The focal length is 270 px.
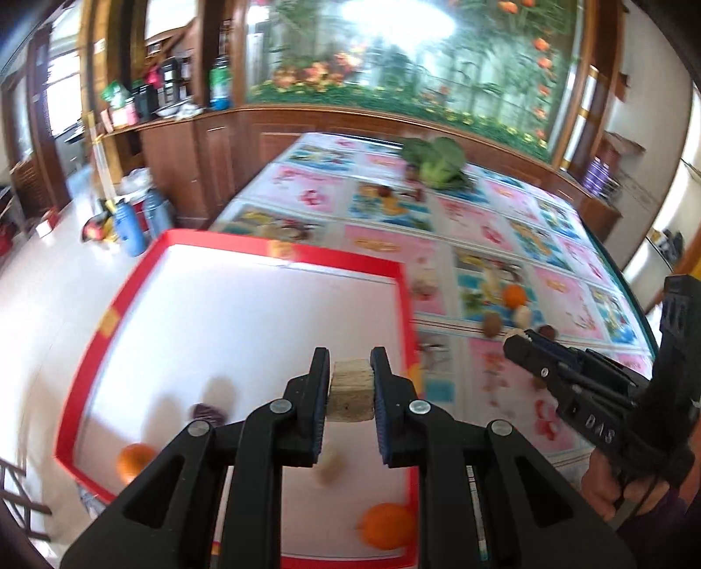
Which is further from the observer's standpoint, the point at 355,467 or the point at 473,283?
the point at 473,283

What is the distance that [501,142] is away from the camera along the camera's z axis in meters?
1.10

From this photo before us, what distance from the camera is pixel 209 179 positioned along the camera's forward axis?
4.182 ft

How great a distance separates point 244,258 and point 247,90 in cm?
133.9

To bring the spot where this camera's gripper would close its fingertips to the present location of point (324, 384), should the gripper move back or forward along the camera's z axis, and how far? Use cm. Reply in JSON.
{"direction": "back", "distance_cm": 3.4}

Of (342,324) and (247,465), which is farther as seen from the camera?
(342,324)

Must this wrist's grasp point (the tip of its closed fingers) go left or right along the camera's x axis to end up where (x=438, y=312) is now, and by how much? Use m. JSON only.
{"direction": "right", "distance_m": 0.093}

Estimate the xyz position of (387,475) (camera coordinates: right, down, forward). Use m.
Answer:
(0.027, 0.127, 0.150)

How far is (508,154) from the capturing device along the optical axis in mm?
1091

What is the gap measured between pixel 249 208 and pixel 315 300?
0.18 m

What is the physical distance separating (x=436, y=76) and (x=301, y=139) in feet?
3.15

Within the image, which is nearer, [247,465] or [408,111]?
[247,465]

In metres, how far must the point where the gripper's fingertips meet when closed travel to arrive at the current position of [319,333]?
0.10

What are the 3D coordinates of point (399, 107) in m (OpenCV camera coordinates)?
(0.256, -0.895, 1.098)

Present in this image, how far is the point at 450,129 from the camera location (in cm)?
108.4

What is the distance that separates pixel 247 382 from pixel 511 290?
282 mm

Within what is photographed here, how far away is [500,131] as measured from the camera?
1080 mm

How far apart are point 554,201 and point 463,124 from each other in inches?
32.03

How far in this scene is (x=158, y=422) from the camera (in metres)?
0.14

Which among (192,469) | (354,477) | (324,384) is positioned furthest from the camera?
(354,477)

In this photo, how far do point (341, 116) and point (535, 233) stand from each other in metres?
1.05

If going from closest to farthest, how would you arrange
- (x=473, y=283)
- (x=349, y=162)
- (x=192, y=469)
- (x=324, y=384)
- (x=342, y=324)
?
(x=192, y=469)
(x=324, y=384)
(x=342, y=324)
(x=473, y=283)
(x=349, y=162)

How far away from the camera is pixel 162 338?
0.615 feet

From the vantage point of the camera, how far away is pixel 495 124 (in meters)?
1.07

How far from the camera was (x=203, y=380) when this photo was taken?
0.17 meters

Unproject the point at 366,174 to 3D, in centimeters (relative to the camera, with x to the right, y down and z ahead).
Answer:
(3.4, -21.4, 47.3)

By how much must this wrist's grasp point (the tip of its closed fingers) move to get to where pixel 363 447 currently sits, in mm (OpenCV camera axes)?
(11, 75, 32)
